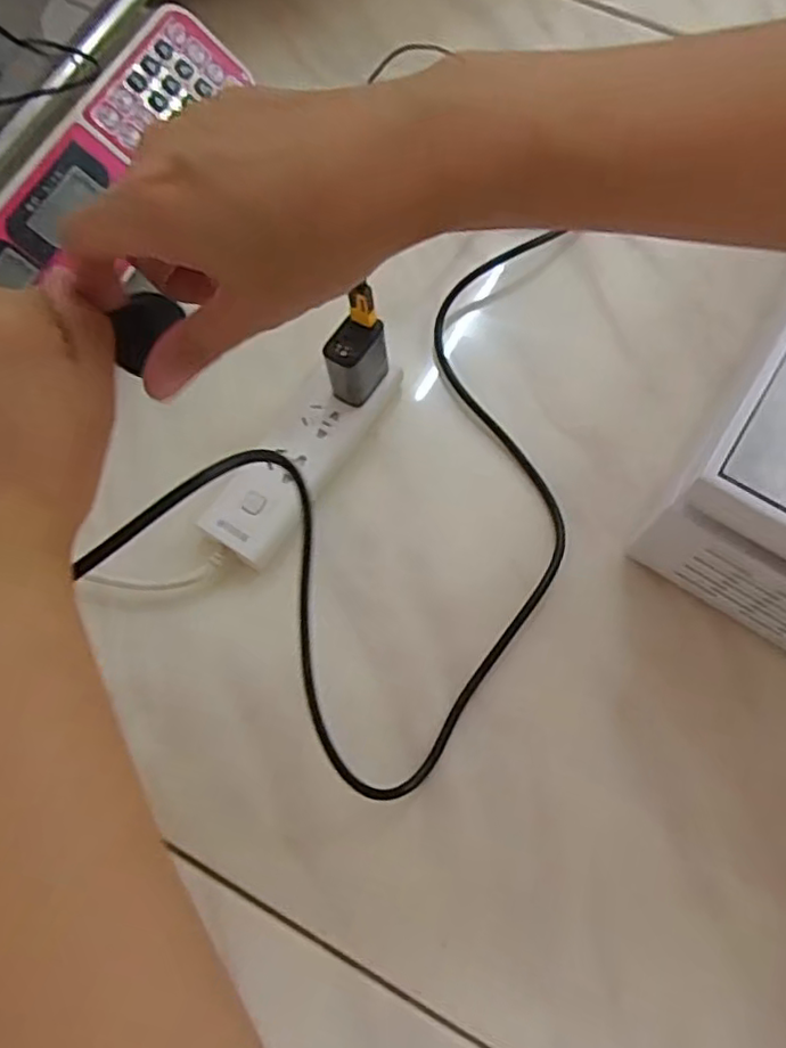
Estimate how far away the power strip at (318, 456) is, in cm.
49.8
